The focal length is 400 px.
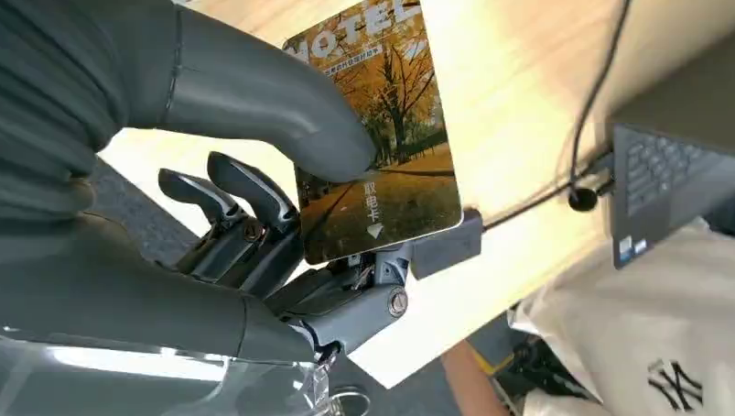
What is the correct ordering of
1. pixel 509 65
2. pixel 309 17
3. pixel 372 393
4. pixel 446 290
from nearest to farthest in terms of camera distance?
1. pixel 309 17
2. pixel 509 65
3. pixel 446 290
4. pixel 372 393

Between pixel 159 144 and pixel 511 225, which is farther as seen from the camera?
pixel 511 225

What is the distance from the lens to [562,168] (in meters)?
0.379

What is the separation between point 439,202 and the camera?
0.116 m

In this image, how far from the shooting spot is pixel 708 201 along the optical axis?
0.468m

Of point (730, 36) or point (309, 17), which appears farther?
point (730, 36)

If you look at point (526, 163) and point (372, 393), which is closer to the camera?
point (526, 163)

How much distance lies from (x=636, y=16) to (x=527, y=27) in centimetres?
9.9

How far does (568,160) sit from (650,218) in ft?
0.554

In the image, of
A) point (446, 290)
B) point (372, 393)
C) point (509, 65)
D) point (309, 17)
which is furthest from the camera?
point (372, 393)

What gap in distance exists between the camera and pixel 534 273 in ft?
1.507

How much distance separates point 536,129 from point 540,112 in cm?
1.6

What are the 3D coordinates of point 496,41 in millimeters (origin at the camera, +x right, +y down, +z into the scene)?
(95, -122, 291)

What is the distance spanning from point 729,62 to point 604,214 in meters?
0.176

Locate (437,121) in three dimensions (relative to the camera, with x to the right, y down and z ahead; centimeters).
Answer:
(2.1, -2.5, 11.6)

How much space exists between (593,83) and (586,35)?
0.151ft

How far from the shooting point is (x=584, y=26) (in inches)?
11.94

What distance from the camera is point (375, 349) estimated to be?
1.410 ft

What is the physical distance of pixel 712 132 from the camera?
276 millimetres

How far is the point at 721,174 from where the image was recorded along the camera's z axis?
438mm

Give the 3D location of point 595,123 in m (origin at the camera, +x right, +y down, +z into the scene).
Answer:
(0.209, -0.077, 0.359)

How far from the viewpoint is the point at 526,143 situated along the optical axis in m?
0.353

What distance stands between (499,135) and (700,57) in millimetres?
200
